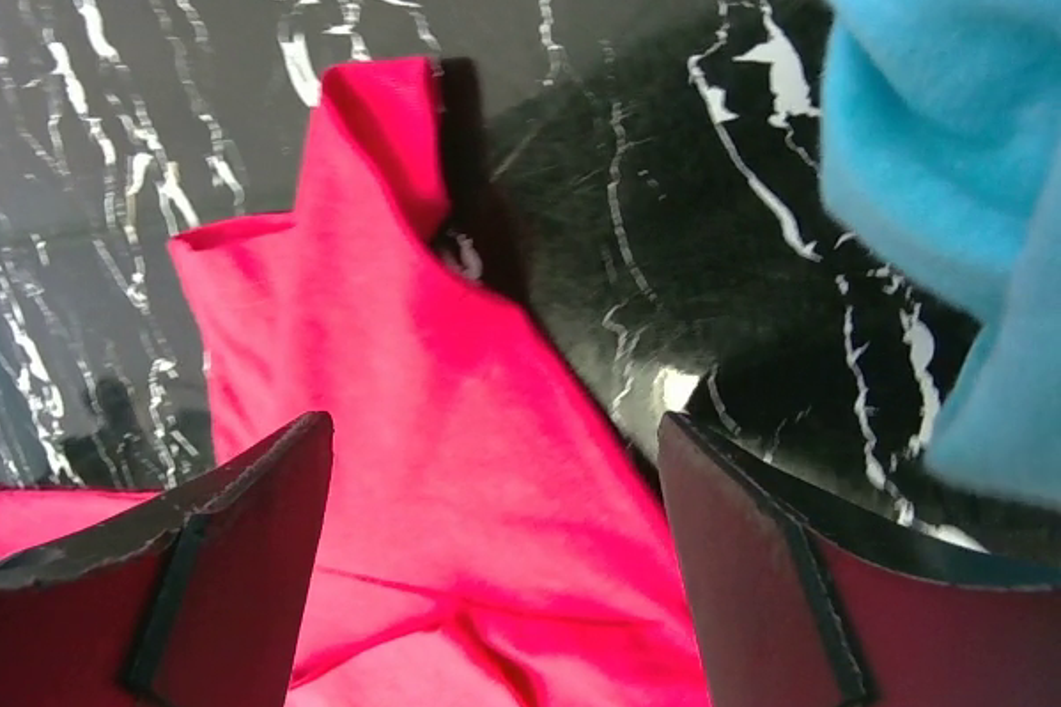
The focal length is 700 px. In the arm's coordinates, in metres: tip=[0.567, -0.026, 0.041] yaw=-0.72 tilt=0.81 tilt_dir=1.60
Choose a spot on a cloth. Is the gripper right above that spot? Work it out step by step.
Cloth: at (941, 139)
Where the gripper would land: (556, 386)
Offset right in the picture: about 0.076 m
Offset up in the picture: about 0.061 m
Picture right, in the arm's axes = (cos(yaw), sin(yaw)) = (cos(-0.72), sin(-0.72)) = (0.752, -0.659)
Picture up, in the arm's axes = (-sin(yaw), cos(yaw)) = (0.659, 0.752)
Move = offset right * picture right + offset up * picture up = 0.076 * (0.752, -0.659) + 0.061 * (0.659, 0.752) = (0.097, -0.004) m
New position = tip + move = (0.567, -0.026) + (0.097, -0.004) = (0.664, -0.030) m
Length of the move = sqrt(0.097^2 + (-0.004)^2) = 0.097 m
Lined up (within 0.02 m)? 0.097 >= 0.02, so no
